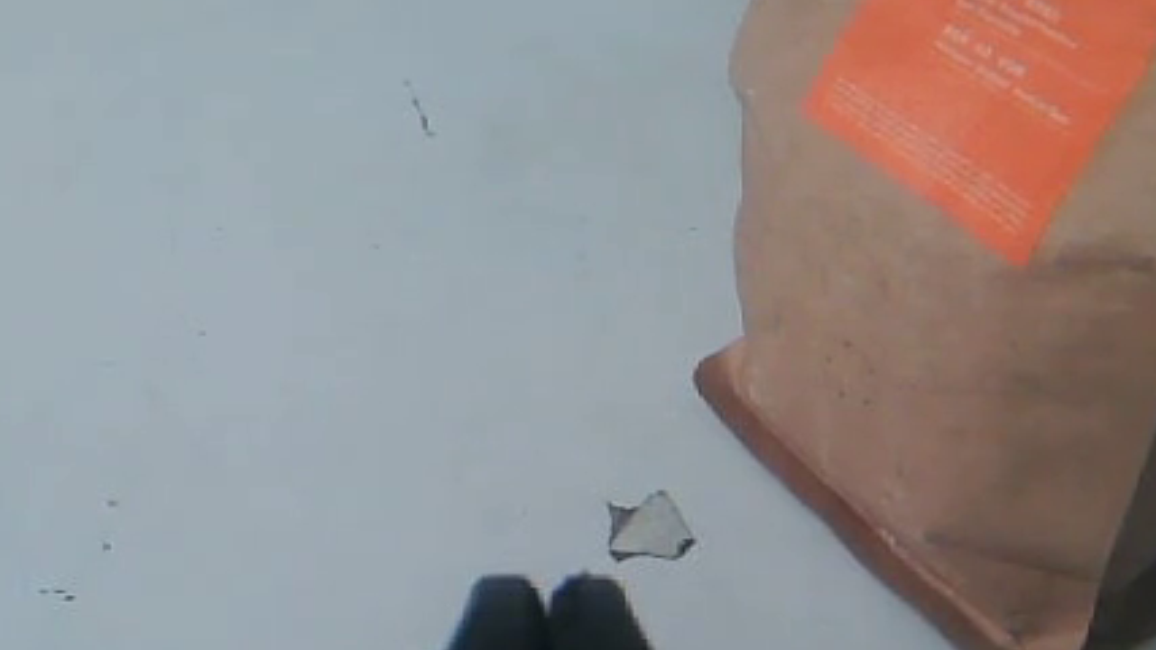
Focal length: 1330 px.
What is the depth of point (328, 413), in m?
0.36
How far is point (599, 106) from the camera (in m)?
0.48
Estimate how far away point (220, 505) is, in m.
0.34
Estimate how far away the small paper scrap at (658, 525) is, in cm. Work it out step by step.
Real span ≈ 1.8 cm
Edges: (609, 528), (685, 524)
Apparent span = √((685 − 609)² + (528 − 524)²) = 76 px
Depth = focal length × real span ÷ apparent span = 1330 × 1.8 ÷ 76 = 31.5 cm
